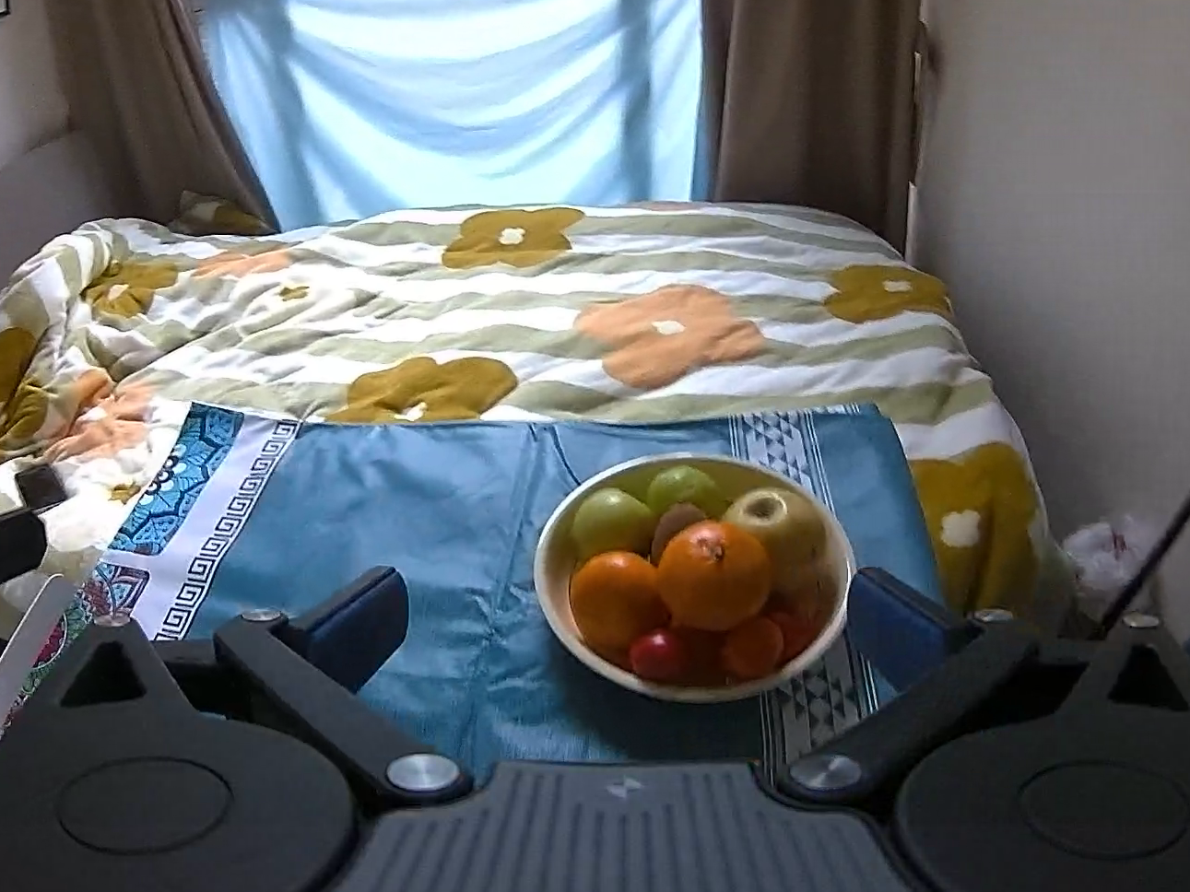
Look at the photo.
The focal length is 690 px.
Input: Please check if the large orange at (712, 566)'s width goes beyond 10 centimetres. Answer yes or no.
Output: no
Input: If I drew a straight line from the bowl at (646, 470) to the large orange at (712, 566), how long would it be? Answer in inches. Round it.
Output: 6 inches
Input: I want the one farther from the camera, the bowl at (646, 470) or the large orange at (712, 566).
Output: the bowl
